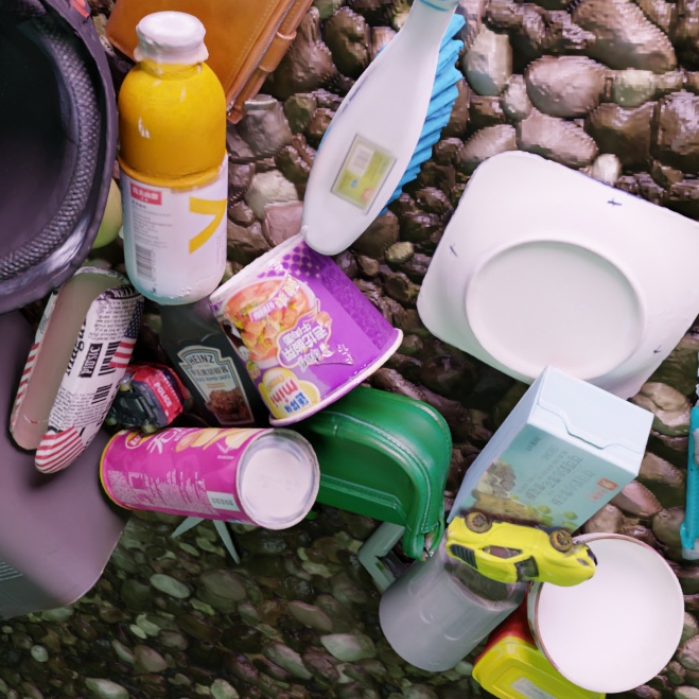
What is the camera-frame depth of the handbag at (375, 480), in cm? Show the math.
Edges: (406, 397), (407, 556)
Physical size parallel to the image plane ≈ 11.9 cm
Apparent size = √((407 - 406)² + (556 - 397)²) = 159 px
Focal length ≈ 970 px
Distance from the camera = focal length · physical size / apparent size = 970 · 11.9 / 159 = 72.6 cm
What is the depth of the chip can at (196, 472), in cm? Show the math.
Edges: (102, 454), (320, 484)
Physical size parallel to the image plane ≈ 16.8 cm
Apparent size = √((320 - 102)² + (484 - 454)²) = 220 px
Distance from the camera = focal length · physical size / apparent size = 970 · 16.8 / 220 = 74.1 cm
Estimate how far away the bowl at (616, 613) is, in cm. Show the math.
Edges: (606, 533), (606, 693)
Physical size parallel to the image plane ≈ 12.0 cm
Apparent size = 693 - 533 = 160 px
Distance from the camera = focal length · physical size / apparent size = 970 · 12.0 / 160 = 72.8 cm
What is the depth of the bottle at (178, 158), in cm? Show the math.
Edges: (169, 10), (180, 305)
Physical size parallel to the image plane ≈ 18.5 cm
Apparent size = √((180 - 169)² + (305 - 10)²) = 295 px
Distance from the camera = focal length · physical size / apparent size = 970 · 18.5 / 295 = 60.8 cm
